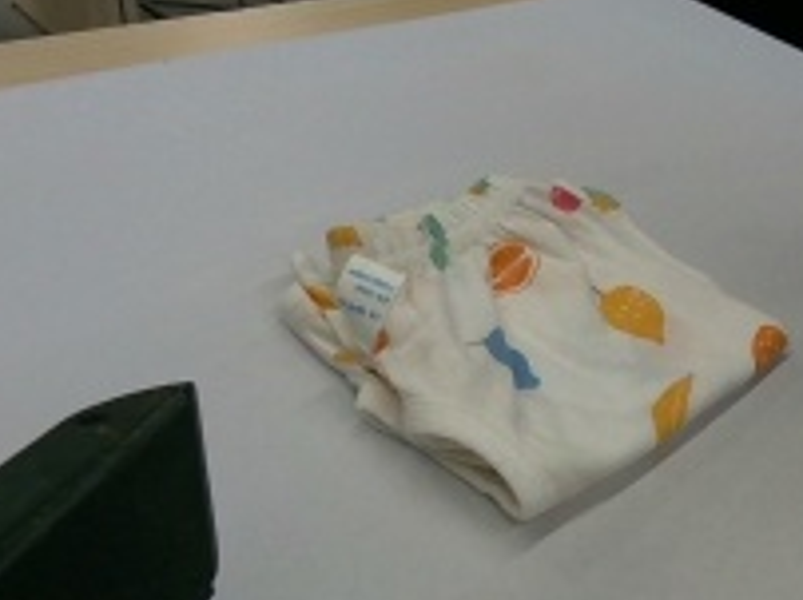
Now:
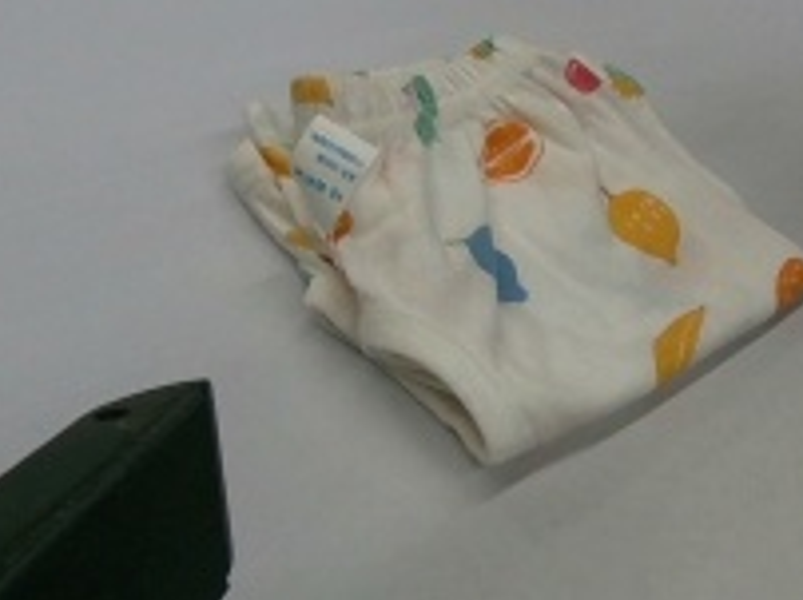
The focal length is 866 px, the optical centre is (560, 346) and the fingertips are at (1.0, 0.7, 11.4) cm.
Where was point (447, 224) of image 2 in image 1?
[466, 330]
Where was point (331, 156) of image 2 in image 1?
[367, 286]
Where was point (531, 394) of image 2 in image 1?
[552, 457]
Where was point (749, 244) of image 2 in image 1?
[725, 319]
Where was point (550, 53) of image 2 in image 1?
[536, 183]
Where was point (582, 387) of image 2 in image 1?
[594, 449]
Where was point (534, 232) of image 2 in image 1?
[539, 329]
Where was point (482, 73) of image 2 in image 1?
[481, 206]
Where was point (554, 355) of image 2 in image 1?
[568, 426]
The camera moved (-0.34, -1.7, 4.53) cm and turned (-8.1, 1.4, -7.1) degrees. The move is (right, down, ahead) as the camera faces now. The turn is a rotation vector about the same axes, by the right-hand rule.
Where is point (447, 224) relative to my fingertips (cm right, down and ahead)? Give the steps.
Same point in image 1: (466, 330)
Lens distortion: small
Corrected for the turn = (466, 330) rotated by (8.1, -1.4, 7.1) degrees = (454, 193)
Disparity in y = 193 - 224 = -31 px
Pixels from centre = 193 - 346 = -153 px
Depth = (focal length · move down - pixels from centre · move ahead) / disparity = (866 · (-1.7) - (-153) · 4.53) / (-31) = (-1472.2 - (-693.09)) / (-31) = -779.11 / (-31) = 25.1 cm
Right of the camera = (x - centre x) · depth / focal length = (447 - 560) · 25.1 / 866 = -3.3 cm
Down from the camera = (y - centre y) · depth / focal length = (224 - 346) · 25.1 / 866 = -3.5 cm
From the fingertips = (right, down, depth) - fingertips = (-3.3, -3.5, 25.1) - (1.0, 0.7, 11.4) = (-4.3, -4.2, 13.7) cm
Would the fingertips close on that exact spot? no
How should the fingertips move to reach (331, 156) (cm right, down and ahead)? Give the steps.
Same point in image 1: (367, 286)
Lens distortion: small
Corrected for the turn = (367, 286) rotated by (8.1, -1.4, 7.1) degrees = (357, 135)
Disparity in x = 357 - 331 = 26 px
Pixels from centre = 357 - 560 = -203 px
Depth = (focal length · move right - pixels from centre · move ahead) / disparity = (866 · (-0.34) - (-203) · 4.53) / 26 = (-294.44 - (-919.59)) / 26 = 625.15 / 26 = 24.0 cm
Right of the camera = (x - centre x) · depth / focal length = (331 - 560) · 24.0 / 866 = -6.3 cm
Down from the camera = (y - centre y) · depth / focal length = (156 - 346) · 24.0 / 866 = -5.3 cm
From the fingertips = (right, down, depth) - fingertips = (-6.3, -5.3, 24.0) - (1.0, 0.7, 11.4) = (-7.3, -6.0, 12.6) cm
Would the fingertips close on that exact spot? no
